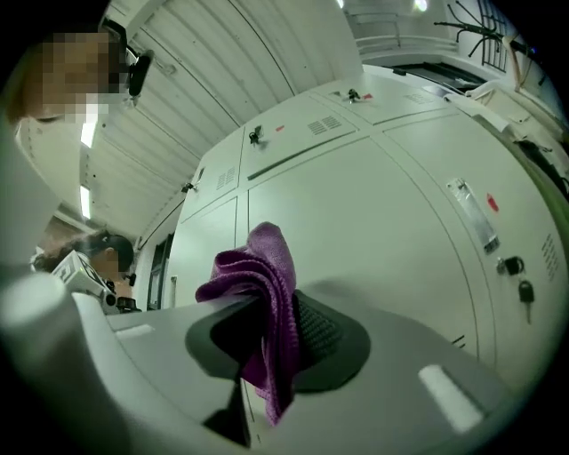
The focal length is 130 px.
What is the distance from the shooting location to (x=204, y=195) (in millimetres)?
386

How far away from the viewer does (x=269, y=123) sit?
1.314 feet

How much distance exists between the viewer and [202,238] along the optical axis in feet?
0.951

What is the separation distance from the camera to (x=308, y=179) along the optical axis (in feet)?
0.718

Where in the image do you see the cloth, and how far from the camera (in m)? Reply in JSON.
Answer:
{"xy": [267, 283], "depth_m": 0.095}

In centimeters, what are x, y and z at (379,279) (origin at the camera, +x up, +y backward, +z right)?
(-5.9, -11.9, 10.3)

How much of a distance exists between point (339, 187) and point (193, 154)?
6.925 feet

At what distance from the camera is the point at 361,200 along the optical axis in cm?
16.4

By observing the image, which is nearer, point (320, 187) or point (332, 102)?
point (320, 187)

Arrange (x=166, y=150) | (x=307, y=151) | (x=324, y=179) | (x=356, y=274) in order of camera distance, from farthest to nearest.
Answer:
(x=166, y=150)
(x=307, y=151)
(x=324, y=179)
(x=356, y=274)

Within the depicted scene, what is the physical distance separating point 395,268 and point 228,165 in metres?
0.470

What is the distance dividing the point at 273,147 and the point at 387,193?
0.272 meters

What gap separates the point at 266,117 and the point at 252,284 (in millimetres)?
588

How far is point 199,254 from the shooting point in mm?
270

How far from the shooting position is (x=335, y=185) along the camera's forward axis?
0.625ft

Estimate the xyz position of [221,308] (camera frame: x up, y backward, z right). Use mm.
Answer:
(-50, -68, -36)

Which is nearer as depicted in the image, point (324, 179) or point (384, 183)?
point (384, 183)

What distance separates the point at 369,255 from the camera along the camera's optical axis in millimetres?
134
